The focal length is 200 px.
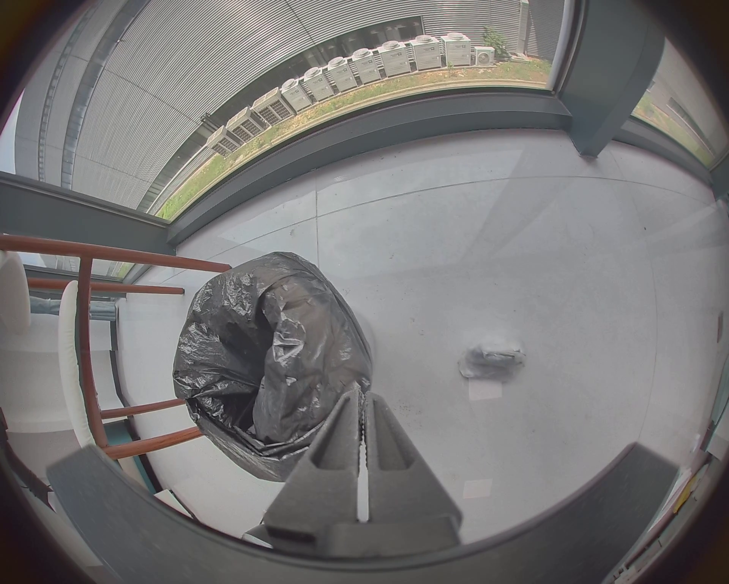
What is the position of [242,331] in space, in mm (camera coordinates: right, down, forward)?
(-105, 32, 153)

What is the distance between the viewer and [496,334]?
0.295 m

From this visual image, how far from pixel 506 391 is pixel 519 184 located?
0.392m

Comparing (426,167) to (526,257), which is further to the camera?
(426,167)

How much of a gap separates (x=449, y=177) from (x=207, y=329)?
18.03 inches

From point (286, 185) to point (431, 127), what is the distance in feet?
1.279

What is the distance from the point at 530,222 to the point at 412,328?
301 mm

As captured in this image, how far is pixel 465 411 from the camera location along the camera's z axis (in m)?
0.300

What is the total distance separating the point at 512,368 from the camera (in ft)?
0.916

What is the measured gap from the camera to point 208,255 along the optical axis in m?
0.570

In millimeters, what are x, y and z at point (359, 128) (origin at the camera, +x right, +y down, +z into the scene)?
(-9, -364, 356)

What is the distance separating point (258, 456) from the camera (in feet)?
0.325

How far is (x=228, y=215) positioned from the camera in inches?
21.71

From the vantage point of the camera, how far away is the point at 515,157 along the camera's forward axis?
29.3 centimetres

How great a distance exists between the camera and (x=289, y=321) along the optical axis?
0.119 meters

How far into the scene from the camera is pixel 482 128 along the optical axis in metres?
0.311

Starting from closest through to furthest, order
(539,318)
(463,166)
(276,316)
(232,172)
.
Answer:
(276,316), (539,318), (463,166), (232,172)

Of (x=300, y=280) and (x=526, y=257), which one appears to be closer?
(x=300, y=280)

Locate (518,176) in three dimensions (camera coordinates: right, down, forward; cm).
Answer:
(31.1, -23.5, 29.2)

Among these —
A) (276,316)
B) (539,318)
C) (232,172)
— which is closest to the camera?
(276,316)

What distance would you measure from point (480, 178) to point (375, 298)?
0.318 metres

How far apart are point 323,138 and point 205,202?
48.8 centimetres

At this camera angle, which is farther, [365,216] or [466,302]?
[365,216]
